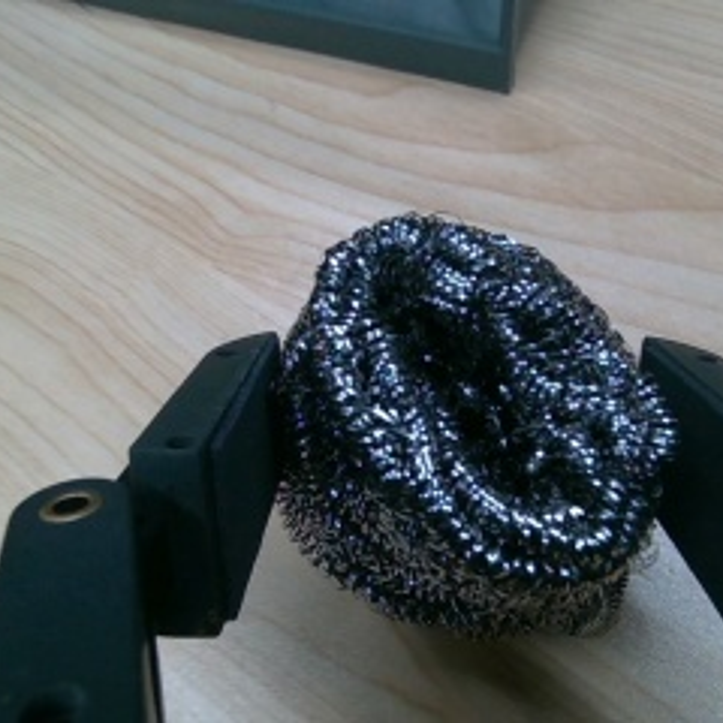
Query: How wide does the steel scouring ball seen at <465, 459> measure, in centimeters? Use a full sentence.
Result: The true width of the steel scouring ball seen at <465, 459> is 5.0 centimeters.
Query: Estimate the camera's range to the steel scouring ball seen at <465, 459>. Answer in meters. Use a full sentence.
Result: The camera is separated from the steel scouring ball seen at <465, 459> by 0.076 meters.
